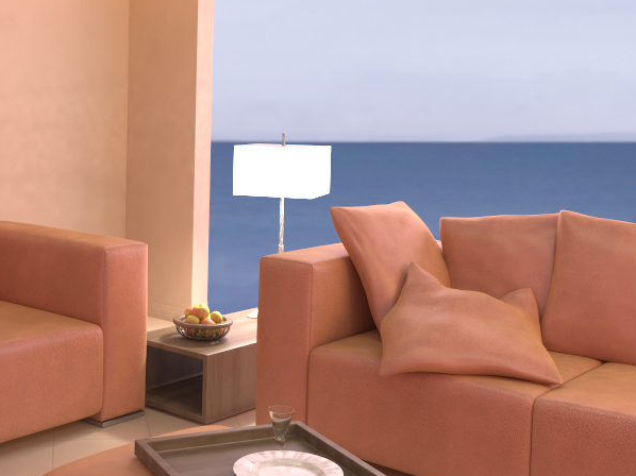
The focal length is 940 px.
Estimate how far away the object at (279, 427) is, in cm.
225.3
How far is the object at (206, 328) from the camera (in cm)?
370.6
